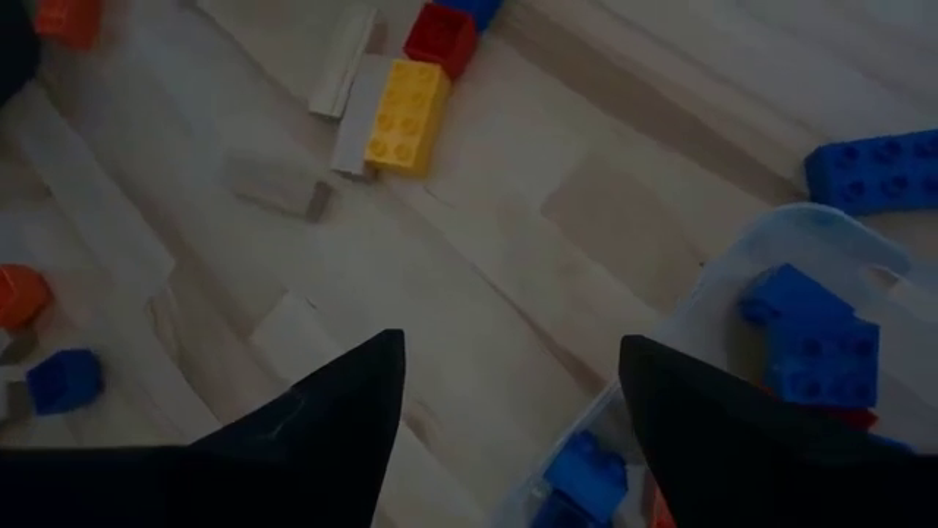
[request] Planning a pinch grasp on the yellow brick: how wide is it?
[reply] Something like 3.6 cm.
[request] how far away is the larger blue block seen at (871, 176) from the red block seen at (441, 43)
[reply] Somewhere around 22.4 cm.
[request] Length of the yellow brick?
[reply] That's around 6.5 cm.
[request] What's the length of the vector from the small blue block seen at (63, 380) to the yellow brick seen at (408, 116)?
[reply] approx 28.1 cm
